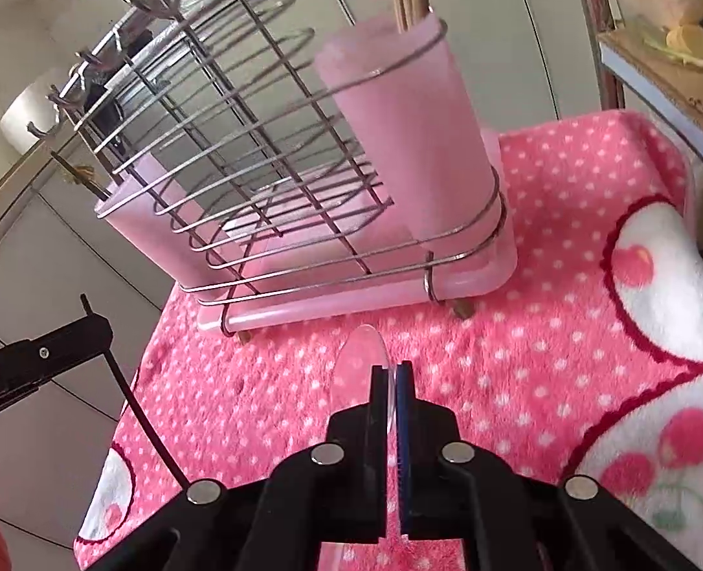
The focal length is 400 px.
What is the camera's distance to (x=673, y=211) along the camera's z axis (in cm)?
18.9

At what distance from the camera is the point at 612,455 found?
147mm

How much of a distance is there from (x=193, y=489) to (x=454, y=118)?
16.8cm

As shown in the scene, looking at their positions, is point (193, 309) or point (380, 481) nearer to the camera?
point (380, 481)

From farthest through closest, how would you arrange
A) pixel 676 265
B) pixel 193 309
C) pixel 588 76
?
pixel 588 76
pixel 193 309
pixel 676 265

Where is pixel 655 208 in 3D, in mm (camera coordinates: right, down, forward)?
(191, -48, 195)

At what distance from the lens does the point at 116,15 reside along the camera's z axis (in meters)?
1.186

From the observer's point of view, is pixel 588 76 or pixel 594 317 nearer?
pixel 594 317

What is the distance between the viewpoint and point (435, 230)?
21.0 centimetres

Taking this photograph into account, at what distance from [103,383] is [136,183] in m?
0.829

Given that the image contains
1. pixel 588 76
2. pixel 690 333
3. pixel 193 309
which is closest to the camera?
pixel 690 333

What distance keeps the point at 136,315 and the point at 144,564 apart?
43.85 inches

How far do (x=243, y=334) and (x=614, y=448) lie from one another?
0.296 m

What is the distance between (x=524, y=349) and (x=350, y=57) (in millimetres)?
176

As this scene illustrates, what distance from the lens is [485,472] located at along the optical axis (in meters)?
0.071

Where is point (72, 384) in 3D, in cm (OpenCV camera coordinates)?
(-67.2, 23.7, 75.9)

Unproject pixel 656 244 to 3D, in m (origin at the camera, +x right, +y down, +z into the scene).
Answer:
(0.182, -0.024, 0.187)

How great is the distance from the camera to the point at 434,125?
0.162 m

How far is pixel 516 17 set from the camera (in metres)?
0.712

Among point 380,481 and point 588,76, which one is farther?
point 588,76

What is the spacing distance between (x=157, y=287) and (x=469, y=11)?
1115mm

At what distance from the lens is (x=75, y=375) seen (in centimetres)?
77.3

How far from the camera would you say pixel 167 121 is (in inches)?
40.05
